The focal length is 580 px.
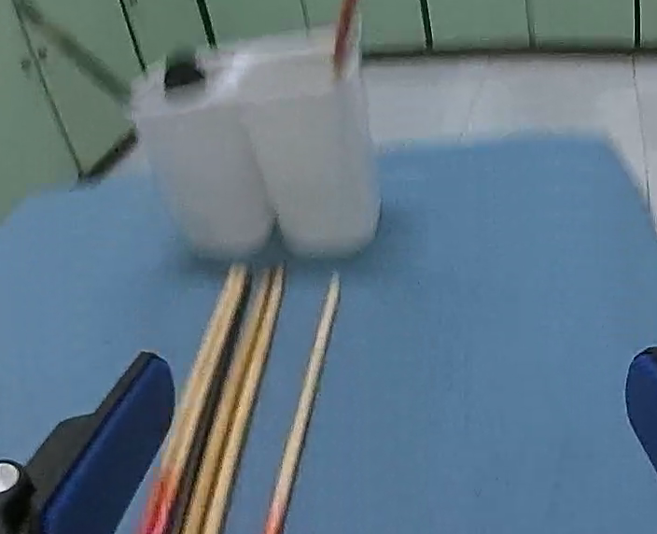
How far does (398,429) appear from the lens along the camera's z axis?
0.267 metres

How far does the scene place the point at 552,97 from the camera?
152.3cm

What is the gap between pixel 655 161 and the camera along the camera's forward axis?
1174mm

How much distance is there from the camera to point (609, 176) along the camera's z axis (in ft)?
1.232

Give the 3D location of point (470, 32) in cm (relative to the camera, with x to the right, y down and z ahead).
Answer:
(48.1, -80.3, 180.5)

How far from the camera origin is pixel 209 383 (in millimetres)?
314

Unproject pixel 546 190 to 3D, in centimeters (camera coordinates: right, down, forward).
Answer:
(15.3, -5.2, 38.1)

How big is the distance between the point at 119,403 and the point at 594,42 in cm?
194.5

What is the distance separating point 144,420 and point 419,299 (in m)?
0.248

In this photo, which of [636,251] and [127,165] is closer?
[636,251]

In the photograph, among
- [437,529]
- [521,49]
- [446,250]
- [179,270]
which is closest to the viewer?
[437,529]

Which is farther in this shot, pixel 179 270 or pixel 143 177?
pixel 143 177

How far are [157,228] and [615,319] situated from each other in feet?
1.147

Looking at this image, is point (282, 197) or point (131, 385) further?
point (282, 197)

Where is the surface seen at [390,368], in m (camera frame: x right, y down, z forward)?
(0.032, 0.054, 0.298)

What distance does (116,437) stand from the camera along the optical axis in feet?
0.289

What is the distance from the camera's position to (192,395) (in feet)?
1.014

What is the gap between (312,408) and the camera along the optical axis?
11.38 inches

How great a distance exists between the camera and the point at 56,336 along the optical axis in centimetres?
38.1

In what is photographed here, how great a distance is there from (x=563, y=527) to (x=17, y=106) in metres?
1.704

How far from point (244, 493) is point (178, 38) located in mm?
2131

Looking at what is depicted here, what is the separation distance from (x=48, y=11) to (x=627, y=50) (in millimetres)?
1881

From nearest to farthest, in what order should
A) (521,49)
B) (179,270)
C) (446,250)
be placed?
(446,250) → (179,270) → (521,49)
